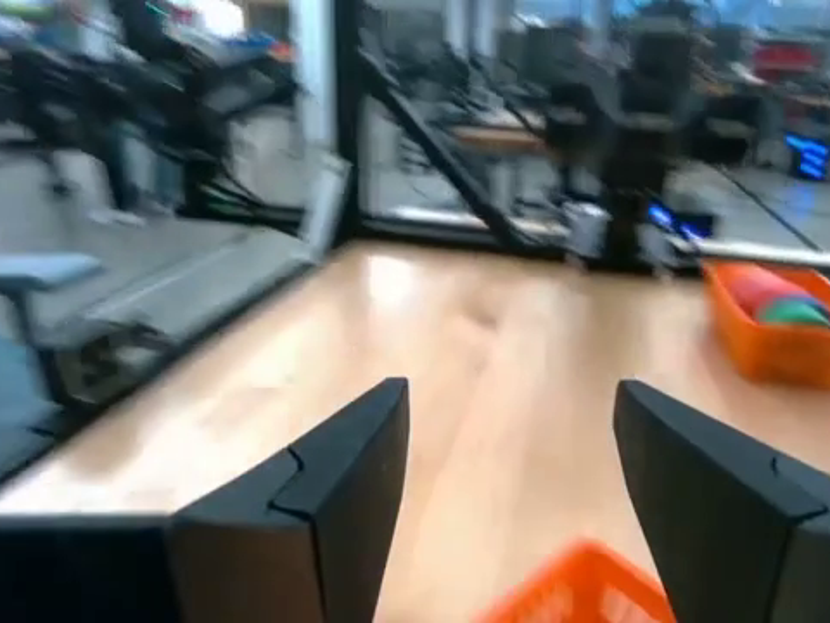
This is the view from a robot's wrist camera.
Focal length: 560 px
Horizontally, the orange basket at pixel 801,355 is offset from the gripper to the right.
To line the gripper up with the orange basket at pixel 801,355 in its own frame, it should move 10.0 in to the right and 5.2 in down.
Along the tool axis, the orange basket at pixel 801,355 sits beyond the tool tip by 12.0 in.
